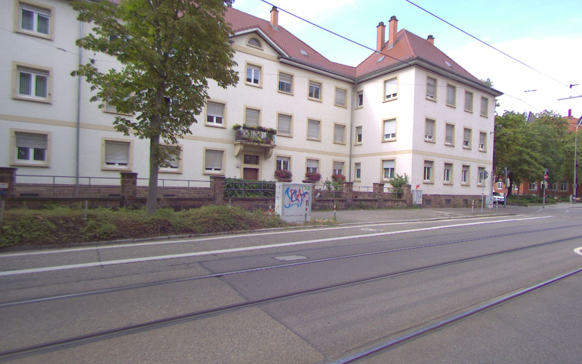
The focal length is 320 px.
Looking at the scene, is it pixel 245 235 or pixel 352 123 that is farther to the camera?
pixel 352 123

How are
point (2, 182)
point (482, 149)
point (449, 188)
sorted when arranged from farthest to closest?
point (482, 149), point (449, 188), point (2, 182)

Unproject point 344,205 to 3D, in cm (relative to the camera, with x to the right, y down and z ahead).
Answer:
(325, 138, 1891)

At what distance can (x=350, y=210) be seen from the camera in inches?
677

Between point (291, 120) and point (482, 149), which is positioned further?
point (482, 149)

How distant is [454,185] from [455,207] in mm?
2836

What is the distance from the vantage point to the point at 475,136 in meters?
27.5

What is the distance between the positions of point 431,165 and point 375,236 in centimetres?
1714

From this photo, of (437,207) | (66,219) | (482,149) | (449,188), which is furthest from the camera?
(482,149)

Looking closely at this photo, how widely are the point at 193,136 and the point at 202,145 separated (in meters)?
0.69

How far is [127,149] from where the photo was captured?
17945mm

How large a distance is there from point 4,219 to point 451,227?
13.5 m

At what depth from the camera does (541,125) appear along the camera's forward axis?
5040 centimetres

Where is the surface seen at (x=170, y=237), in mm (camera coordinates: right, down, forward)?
(-3170, 1421, 8438)

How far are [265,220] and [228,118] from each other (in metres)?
11.8

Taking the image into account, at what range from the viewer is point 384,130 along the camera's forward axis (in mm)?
24586

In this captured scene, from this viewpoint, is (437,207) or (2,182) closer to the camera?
(2,182)

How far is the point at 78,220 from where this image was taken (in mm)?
8009

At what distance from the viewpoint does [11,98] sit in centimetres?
1519

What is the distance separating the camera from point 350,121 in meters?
27.3

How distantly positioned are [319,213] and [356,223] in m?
3.12

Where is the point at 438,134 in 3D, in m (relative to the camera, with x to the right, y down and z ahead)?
(11.59, -3.58, 24.44)

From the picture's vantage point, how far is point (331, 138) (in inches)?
1027
